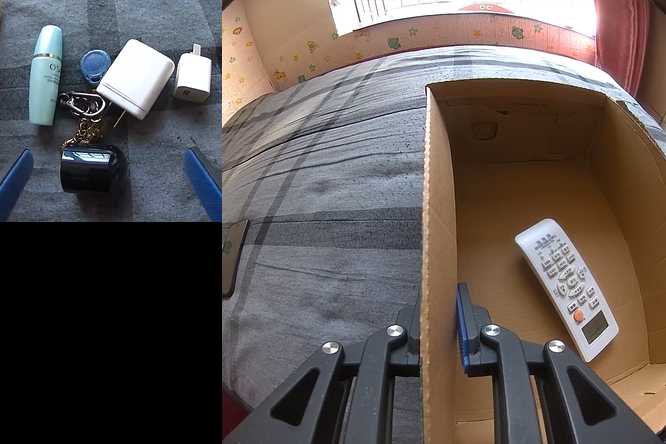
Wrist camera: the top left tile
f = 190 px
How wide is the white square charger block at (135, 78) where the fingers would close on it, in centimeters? 4.1
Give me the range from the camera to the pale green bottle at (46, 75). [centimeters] 14.5
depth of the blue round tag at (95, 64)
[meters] 0.157
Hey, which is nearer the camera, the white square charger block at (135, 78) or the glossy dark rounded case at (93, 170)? glossy dark rounded case
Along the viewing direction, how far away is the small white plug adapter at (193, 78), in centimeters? 13.1
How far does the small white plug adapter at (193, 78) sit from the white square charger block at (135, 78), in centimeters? 4.3
